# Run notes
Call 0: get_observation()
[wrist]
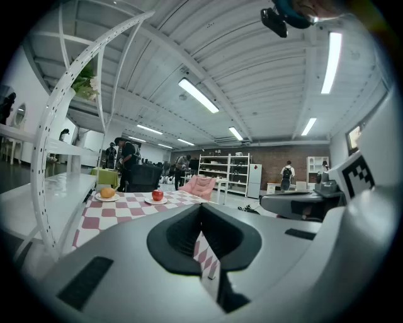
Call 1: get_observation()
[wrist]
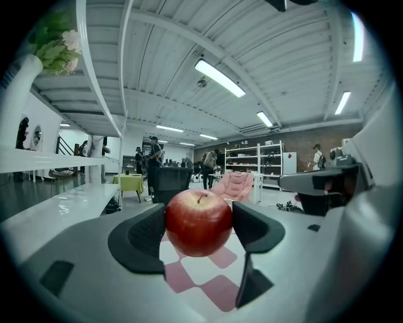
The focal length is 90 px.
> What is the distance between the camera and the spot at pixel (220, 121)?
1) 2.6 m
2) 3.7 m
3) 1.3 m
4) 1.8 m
2)
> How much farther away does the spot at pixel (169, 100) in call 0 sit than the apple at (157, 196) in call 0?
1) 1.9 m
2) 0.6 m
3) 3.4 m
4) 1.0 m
1)
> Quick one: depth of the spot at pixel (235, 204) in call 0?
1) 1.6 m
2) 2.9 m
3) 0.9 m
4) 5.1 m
2)
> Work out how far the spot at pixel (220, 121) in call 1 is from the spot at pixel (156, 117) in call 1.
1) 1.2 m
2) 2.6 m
2)
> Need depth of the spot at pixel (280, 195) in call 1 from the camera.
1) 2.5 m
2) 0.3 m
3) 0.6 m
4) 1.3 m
1)
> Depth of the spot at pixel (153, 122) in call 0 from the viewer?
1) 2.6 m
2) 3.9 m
2)
